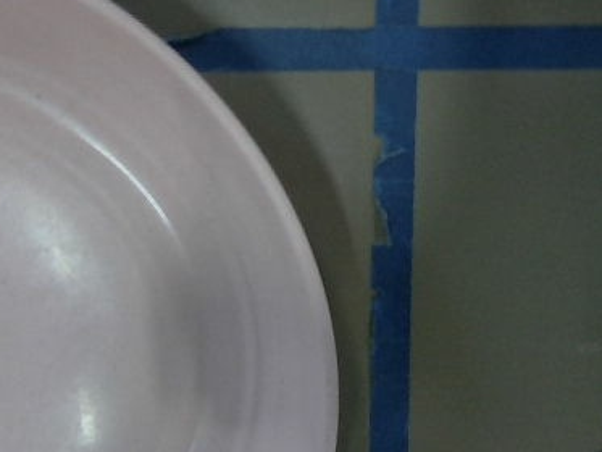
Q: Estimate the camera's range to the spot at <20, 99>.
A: ~7.0 inches
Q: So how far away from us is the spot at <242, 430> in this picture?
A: ~7.7 inches
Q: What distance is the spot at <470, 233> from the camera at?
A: ~7.3 inches
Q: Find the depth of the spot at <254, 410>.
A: ~7.6 inches
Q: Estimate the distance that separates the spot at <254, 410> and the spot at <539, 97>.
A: ~4.2 inches
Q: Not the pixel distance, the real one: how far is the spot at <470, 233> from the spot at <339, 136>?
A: ~1.6 inches
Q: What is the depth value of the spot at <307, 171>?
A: ~7.2 inches
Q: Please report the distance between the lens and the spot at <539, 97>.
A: ~7.0 inches
